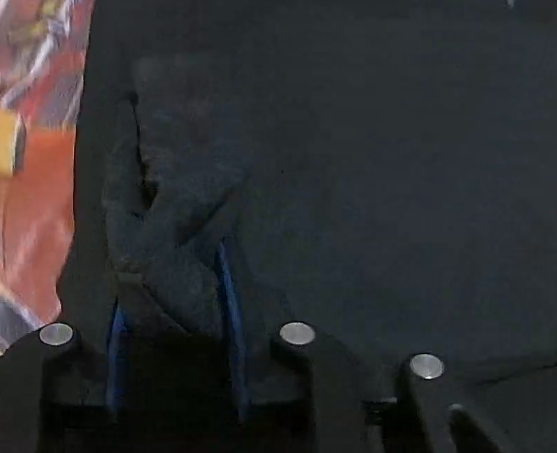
i need the depth for the jacket seen at (385, 115)
I need it in cm.
=> about 16.7 cm
Can you estimate how far the jacket seen at (385, 115) is from the spot at pixel (334, 224) in cm?
=> about 5.2 cm
i need the depth for the spot at pixel (334, 224)
I need it in cm.
=> about 14.8 cm
what is distance of the spot at pixel (15, 51) to the camera
I need it in cm.
=> about 21.3 cm
Along the viewing direction, how far away is the spot at pixel (330, 201) in cm?
=> about 15.1 cm
What's the camera depth reading for the spot at pixel (292, 105) in cm?
=> about 16.4 cm
